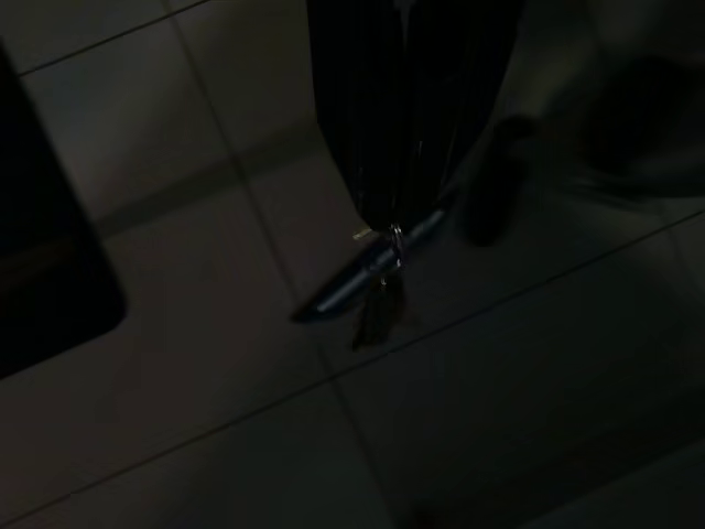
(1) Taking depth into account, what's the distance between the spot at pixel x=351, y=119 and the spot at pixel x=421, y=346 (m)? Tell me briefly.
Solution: I'd say 0.642 meters.
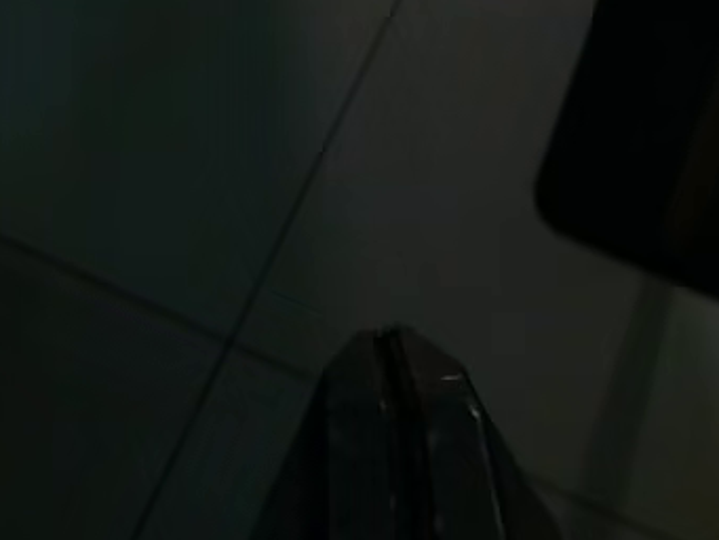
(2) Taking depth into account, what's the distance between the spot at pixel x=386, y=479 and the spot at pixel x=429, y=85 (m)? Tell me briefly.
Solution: I'd say 0.813 meters.
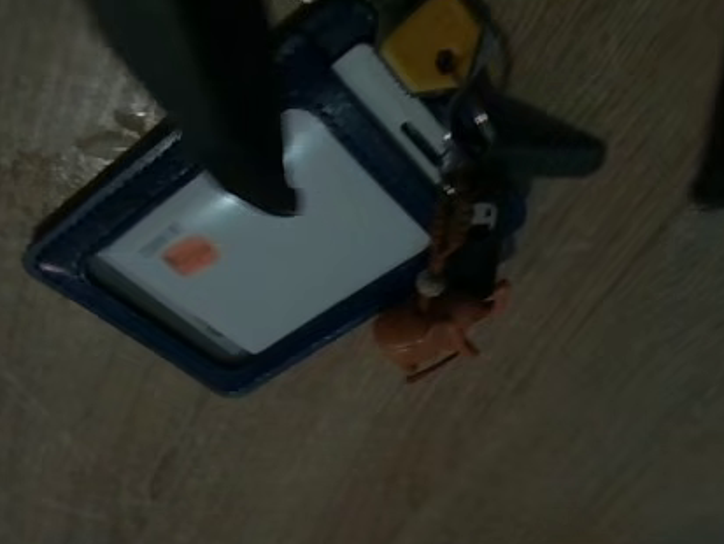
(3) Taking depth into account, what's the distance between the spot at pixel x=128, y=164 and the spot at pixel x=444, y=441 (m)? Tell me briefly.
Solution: I'd say 0.146 meters.
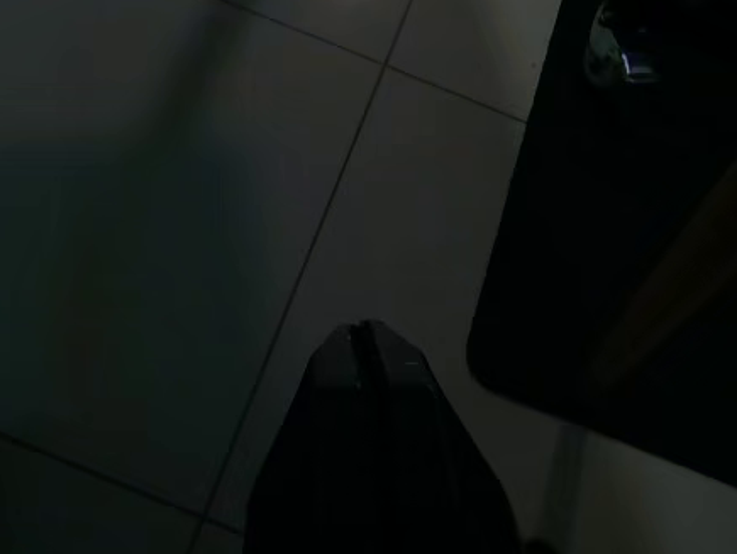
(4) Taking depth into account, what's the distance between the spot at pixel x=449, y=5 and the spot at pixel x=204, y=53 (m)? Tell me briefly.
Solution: I'd say 0.340 meters.
